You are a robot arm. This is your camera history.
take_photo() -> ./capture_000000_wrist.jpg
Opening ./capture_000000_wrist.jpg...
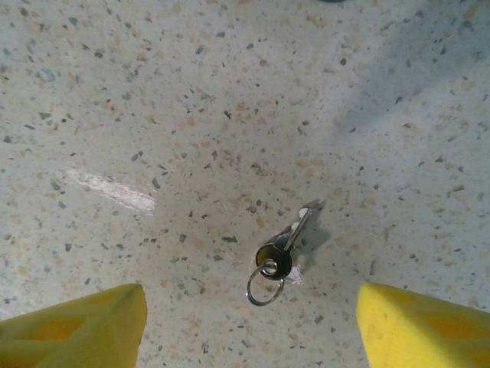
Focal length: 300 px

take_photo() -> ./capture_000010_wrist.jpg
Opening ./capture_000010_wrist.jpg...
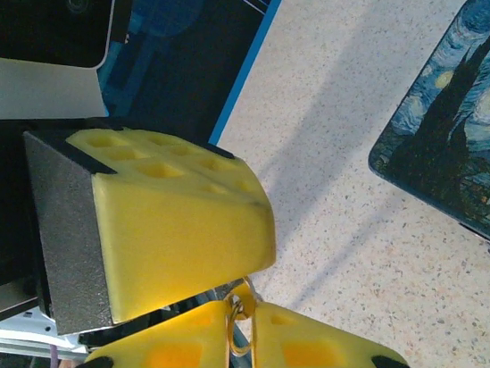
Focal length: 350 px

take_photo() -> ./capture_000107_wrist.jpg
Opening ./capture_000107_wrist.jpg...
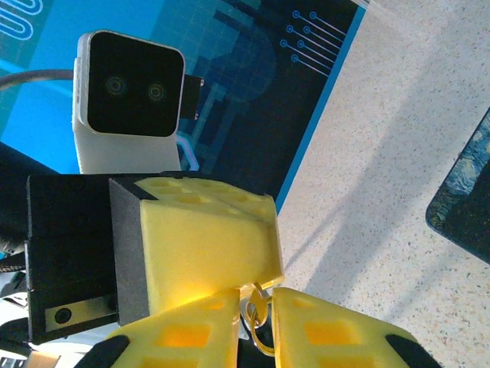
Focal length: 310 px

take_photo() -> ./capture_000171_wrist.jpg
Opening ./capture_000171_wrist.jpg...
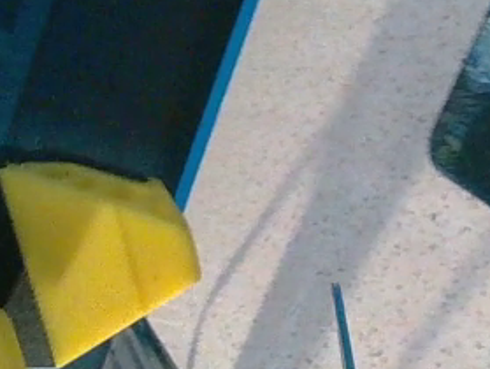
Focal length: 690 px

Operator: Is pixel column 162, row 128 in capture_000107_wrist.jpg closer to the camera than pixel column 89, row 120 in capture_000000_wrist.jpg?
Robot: No.
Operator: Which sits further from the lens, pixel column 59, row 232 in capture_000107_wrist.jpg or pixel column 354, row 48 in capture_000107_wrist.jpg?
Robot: Pixel column 354, row 48 in capture_000107_wrist.jpg.
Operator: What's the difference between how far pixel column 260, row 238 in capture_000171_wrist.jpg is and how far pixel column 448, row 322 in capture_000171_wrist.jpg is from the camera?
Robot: About 21.4 centimetres.
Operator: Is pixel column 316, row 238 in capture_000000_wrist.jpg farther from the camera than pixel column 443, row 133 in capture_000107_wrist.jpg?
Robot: No.
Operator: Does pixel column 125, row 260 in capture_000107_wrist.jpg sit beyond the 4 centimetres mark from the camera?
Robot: Yes.
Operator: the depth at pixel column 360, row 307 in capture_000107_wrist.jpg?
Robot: About 35.8 centimetres.
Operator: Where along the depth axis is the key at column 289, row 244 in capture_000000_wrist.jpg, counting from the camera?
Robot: About 11.1 centimetres.
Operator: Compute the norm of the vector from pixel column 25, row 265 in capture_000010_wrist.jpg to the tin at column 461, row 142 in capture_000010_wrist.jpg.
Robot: About 21.0 centimetres.
